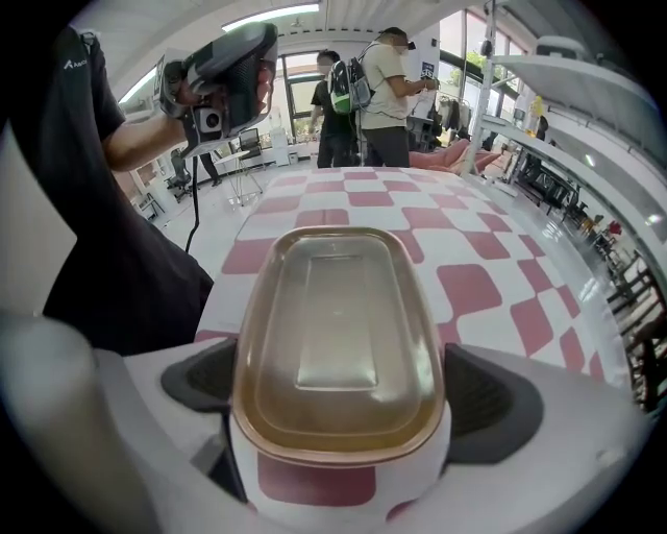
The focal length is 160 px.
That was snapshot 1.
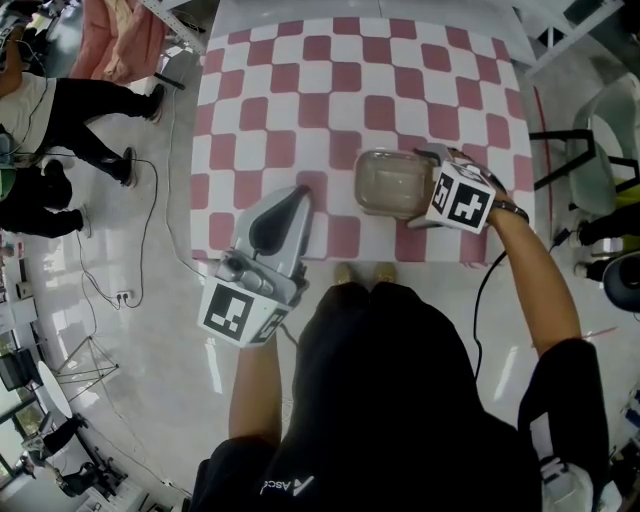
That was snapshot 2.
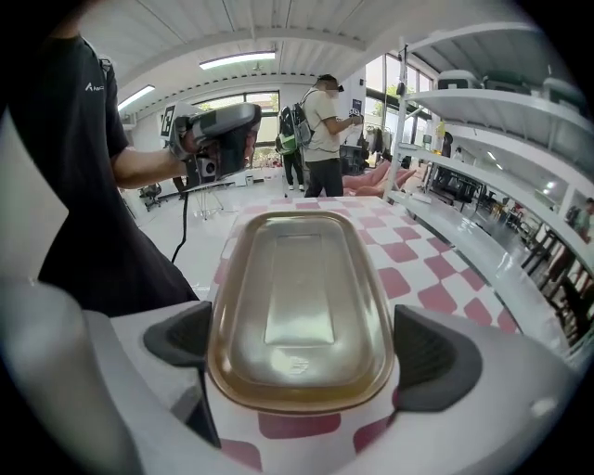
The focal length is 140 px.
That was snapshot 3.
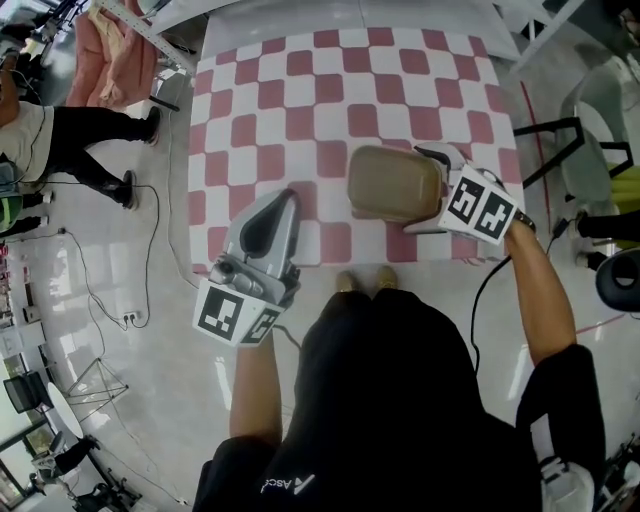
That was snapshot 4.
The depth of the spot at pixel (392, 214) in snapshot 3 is 46cm.
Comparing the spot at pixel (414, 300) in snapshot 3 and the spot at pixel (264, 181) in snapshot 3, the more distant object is the spot at pixel (264, 181) in snapshot 3.
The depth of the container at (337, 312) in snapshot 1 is 12cm.
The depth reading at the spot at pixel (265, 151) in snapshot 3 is 399cm.
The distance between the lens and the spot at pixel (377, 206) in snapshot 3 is 52cm.
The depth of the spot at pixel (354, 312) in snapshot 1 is 11cm.
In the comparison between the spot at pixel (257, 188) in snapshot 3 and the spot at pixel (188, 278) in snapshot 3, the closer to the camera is the spot at pixel (188, 278) in snapshot 3.
